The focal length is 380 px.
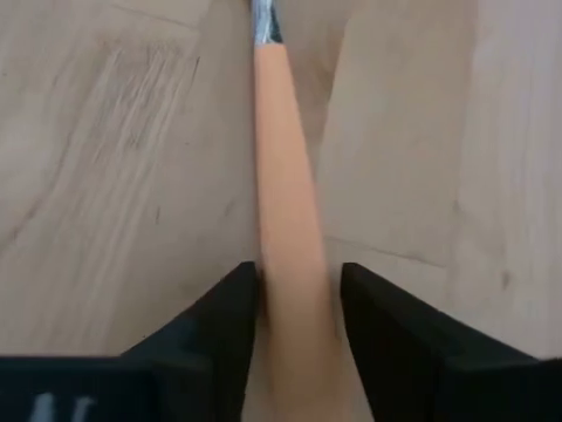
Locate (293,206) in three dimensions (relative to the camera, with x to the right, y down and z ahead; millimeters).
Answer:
(3, -1, 100)

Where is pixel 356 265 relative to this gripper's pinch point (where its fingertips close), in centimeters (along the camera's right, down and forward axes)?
(1.6, -0.5, -0.8)

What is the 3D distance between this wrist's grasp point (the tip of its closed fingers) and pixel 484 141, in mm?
66

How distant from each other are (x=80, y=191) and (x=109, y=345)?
1.53 inches

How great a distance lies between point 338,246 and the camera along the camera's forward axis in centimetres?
10.1

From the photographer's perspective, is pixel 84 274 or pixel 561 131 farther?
pixel 561 131

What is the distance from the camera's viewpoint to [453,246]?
105 mm

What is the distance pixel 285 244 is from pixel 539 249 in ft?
0.234

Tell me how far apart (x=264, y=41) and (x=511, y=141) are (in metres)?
0.076

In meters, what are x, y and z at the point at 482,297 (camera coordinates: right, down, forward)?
(0.054, 0.023, 0.104)

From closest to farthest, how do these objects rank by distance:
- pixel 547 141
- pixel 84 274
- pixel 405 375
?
pixel 405 375, pixel 84 274, pixel 547 141

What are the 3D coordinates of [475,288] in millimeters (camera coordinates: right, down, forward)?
(52, 21, 104)

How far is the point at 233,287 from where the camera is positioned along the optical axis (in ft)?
0.279

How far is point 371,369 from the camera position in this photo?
83 mm

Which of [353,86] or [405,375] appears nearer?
[405,375]

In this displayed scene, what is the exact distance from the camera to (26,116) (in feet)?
0.305

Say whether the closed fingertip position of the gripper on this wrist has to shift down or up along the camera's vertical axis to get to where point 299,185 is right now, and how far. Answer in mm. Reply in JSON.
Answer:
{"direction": "up", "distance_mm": 26}

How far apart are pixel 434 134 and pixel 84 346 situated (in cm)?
10.8

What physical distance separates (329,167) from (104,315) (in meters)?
0.068

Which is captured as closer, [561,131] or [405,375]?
[405,375]

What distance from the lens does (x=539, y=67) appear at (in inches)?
4.57

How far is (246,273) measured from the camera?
0.093 m

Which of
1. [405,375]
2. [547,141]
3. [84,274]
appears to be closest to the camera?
[405,375]

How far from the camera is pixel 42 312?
87 millimetres

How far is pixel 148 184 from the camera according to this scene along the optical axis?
0.096 meters

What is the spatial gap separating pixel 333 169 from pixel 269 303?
3.9cm

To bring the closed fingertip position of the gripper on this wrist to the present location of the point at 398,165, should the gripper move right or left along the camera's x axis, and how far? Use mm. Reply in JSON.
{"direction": "right", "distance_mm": 28}
